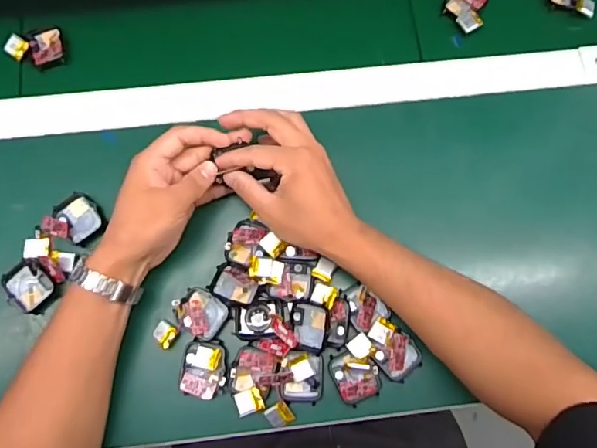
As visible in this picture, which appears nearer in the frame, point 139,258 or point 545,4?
point 139,258

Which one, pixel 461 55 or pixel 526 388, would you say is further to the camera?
pixel 461 55

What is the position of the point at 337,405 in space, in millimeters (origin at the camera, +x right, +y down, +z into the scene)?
(34, 159, 430)

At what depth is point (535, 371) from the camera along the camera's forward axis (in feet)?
1.186

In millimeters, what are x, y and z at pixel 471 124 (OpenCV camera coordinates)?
(173, -99, 483)

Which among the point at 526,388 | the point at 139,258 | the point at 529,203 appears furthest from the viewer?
the point at 529,203

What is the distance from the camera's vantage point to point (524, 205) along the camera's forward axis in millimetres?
464

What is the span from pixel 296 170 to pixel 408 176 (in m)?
0.143

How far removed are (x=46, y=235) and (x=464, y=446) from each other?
55.5cm

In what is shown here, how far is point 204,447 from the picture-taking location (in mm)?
612

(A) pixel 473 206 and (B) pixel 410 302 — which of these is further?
(A) pixel 473 206

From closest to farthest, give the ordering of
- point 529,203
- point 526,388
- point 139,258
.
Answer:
point 526,388, point 139,258, point 529,203

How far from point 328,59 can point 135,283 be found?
12.03 inches

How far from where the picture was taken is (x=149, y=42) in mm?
533

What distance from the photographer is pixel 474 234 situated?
466 millimetres

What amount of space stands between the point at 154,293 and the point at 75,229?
0.325ft

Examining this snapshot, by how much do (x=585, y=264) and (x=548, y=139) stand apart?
0.129 metres

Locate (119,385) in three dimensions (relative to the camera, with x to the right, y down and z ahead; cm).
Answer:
(-15.4, 13.9, 43.3)

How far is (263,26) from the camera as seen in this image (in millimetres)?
535

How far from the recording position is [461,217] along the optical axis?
0.470 metres

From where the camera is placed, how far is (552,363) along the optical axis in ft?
1.194

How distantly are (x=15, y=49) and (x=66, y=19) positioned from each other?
0.190 feet

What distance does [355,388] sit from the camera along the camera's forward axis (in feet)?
1.383
